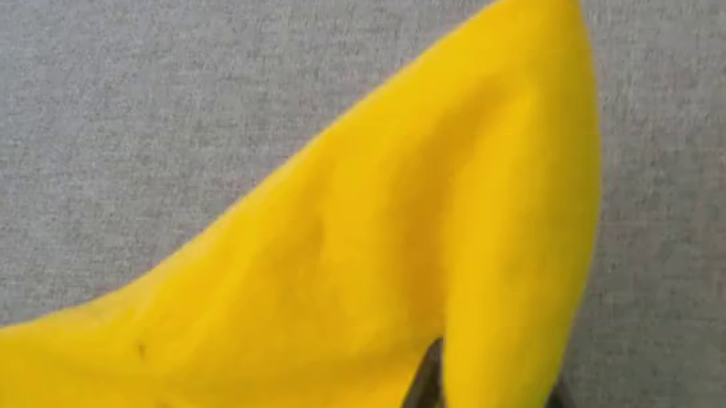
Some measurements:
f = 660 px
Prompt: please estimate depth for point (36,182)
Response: about 23.9 cm

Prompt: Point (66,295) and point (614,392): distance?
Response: about 15.9 cm

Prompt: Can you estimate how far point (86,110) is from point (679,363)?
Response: about 20.8 cm

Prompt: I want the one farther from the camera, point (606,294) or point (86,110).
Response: point (86,110)

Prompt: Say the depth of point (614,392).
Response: about 12.9 cm

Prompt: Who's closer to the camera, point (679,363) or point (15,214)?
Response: point (679,363)

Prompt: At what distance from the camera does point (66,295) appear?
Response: about 20.8 cm

